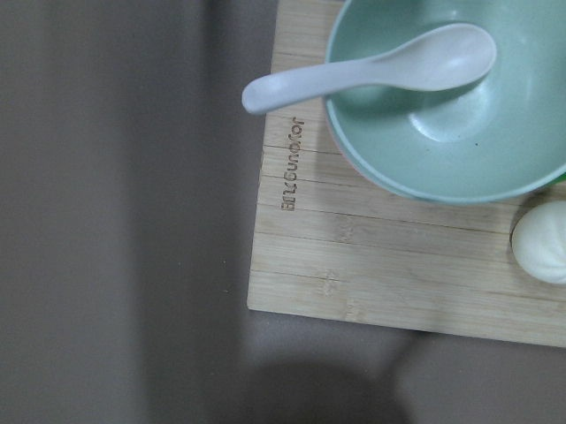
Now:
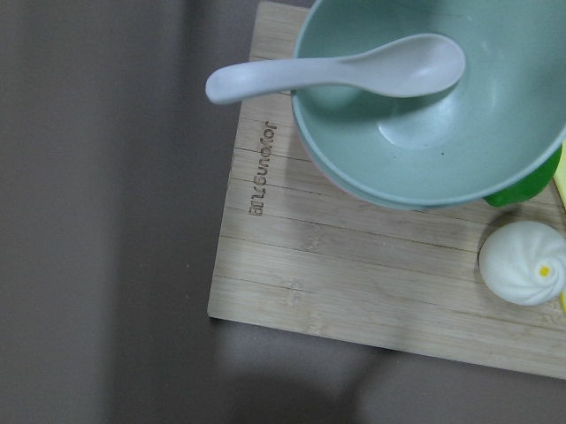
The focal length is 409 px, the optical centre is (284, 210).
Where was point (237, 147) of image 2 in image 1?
[266, 145]
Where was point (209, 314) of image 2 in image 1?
[248, 307]
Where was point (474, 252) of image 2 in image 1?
[507, 233]
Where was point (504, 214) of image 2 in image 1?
[536, 194]
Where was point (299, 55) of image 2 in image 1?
[330, 58]
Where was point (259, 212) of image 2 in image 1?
[291, 207]
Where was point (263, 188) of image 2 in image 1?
[293, 183]
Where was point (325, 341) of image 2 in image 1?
[362, 326]
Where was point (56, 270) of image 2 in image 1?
[100, 273]
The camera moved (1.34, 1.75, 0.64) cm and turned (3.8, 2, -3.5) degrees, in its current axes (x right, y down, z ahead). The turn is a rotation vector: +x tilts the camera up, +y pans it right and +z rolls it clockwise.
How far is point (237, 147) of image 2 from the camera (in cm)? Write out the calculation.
Match in image 1: (266, 145)
Lens distortion: small
With the camera's turn undone = (266, 145) rotated by (-3.8, -2, 3.5) degrees = (255, 171)
Parallax in y = 171 − 147 = 24 px
Pixels from centre = 171 − 210 = -39 px
Depth = (focal length × move down − pixels from centre × move ahead) / parallax = (409 × 1.75 − (-39) × 0.64) / 24 = (715.75 − (-24.96)) / 24 = 740.71 / 24 = 30.9 cm
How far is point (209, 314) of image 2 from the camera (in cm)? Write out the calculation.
Match in image 1: (248, 307)
Lens distortion: small
With the camera's turn undone = (248, 307) rotated by (-3.8, -2, 3.5) degrees = (226, 334)
Parallax in y = 334 − 314 = 20 px
Pixels from centre = 334 − 210 = 124 px
Depth = (focal length × move down − pixels from centre × move ahead) / parallax = (409 × 1.75 − 124 × 0.64) / 20 = (715.75 − 79.36) / 20 = 636.39 / 20 = 31.8 cm
